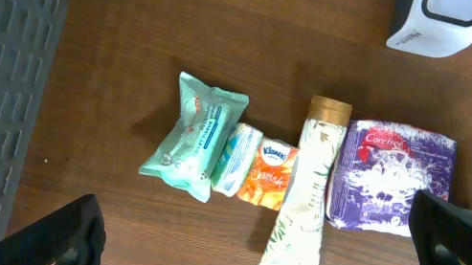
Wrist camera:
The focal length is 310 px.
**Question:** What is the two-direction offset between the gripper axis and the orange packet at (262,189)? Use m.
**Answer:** right by 0.005 m / down by 0.170 m

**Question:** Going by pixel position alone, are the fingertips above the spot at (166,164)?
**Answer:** no

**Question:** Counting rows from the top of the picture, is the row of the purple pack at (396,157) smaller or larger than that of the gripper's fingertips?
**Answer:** smaller

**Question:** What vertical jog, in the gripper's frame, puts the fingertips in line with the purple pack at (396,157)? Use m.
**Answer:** down by 0.132 m

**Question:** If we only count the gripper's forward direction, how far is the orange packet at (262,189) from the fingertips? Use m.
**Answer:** 0.196 m

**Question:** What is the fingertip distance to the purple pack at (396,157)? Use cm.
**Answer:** 28.5 cm

